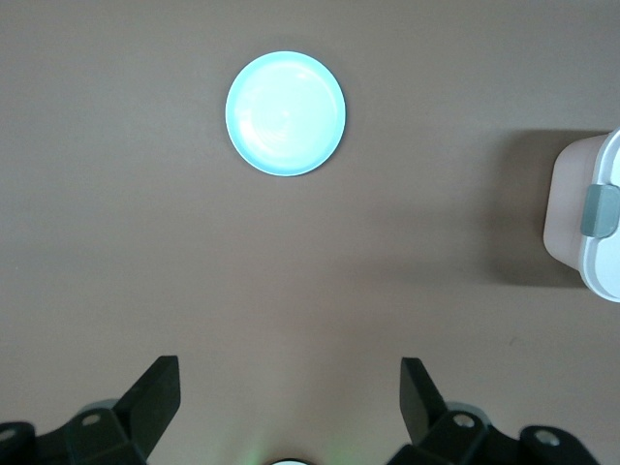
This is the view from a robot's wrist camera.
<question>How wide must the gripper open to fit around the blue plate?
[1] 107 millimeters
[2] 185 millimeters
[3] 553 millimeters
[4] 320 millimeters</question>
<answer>[2]</answer>
